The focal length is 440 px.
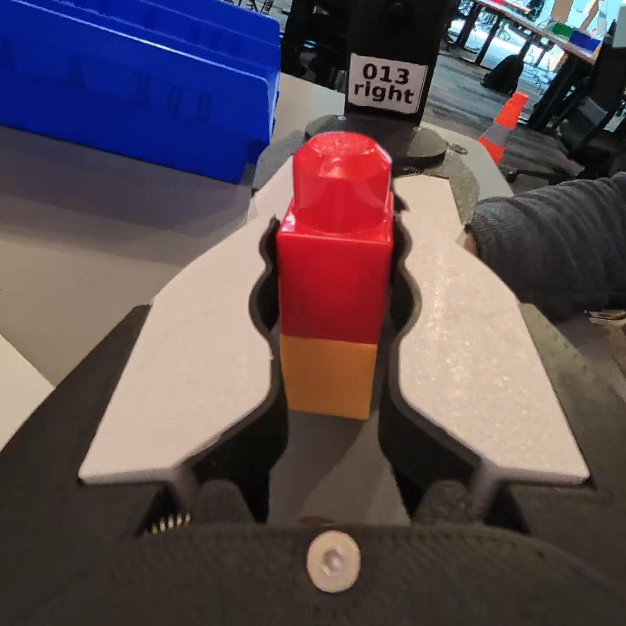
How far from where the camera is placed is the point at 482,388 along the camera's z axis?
0.07 meters

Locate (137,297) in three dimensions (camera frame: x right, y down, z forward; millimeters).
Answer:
(-105, -13, 271)

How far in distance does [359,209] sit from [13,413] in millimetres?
186

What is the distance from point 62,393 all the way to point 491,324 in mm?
78

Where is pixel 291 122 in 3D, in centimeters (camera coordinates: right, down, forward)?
(-2.6, -24.4, 51.9)

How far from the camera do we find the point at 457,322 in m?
0.09

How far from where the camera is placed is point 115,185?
0.34 meters

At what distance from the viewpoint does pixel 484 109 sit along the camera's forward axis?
12.403 ft

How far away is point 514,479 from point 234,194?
353 mm

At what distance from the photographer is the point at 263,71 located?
480mm

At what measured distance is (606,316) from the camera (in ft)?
5.72

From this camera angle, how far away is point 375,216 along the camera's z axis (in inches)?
4.41

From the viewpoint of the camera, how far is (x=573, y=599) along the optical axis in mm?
49

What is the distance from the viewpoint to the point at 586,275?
35.6 centimetres

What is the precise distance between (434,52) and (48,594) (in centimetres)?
22.6

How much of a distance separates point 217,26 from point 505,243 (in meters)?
0.39

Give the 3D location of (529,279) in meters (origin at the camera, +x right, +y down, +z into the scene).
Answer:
(0.173, -0.031, 0.337)
